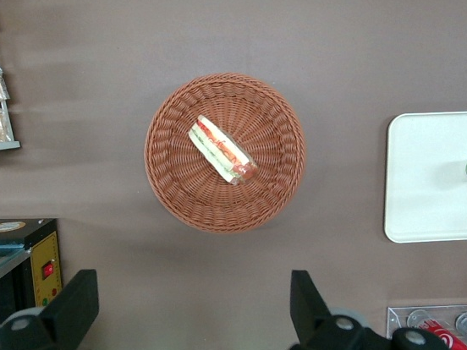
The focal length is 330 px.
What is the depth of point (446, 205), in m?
0.65
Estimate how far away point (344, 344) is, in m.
0.09
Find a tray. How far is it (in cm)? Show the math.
Pixel: (431, 175)
Opposite edges: (436, 112), (436, 240)
Size in pixels = 240 - 112 = 128 px
Real size: about 25.4 cm
Distance = focal length * real size / size in pixels = 330 * 25.4 / 128 = 65.5 cm
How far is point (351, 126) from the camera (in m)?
0.62
